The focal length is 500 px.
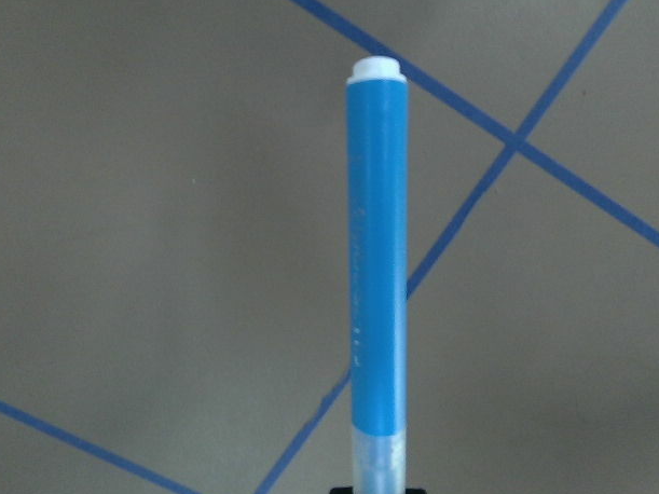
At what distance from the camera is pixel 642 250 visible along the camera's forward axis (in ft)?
1.293

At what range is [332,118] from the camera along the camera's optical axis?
35.9 centimetres

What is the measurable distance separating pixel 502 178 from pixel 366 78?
286 millimetres

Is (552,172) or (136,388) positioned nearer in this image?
(552,172)

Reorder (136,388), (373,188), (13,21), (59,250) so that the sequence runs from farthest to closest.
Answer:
(136,388), (59,250), (13,21), (373,188)

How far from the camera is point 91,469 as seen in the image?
42.3 cm

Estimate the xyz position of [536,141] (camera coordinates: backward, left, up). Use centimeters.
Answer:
(-36.9, -15.4, 7.8)

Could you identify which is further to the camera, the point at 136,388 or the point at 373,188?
the point at 136,388

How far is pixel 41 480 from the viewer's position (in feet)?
1.389

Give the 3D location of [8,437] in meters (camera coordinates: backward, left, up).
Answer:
(-0.411, 0.265, -0.157)

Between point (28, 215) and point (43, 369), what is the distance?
0.125 meters

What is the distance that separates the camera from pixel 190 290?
1.265ft

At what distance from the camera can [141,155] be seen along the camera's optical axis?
359mm

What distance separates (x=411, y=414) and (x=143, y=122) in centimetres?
31.4

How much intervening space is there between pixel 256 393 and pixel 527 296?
23.5cm

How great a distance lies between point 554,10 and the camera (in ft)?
1.138

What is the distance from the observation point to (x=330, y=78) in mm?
352

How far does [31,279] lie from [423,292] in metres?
0.301

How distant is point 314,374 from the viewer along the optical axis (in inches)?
16.07

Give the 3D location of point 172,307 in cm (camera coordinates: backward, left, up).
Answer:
(-38.9, 12.2, -4.7)

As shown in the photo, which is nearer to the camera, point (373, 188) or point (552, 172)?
point (373, 188)

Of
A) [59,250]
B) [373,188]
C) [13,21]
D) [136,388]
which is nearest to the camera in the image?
[373,188]

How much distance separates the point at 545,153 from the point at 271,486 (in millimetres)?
356
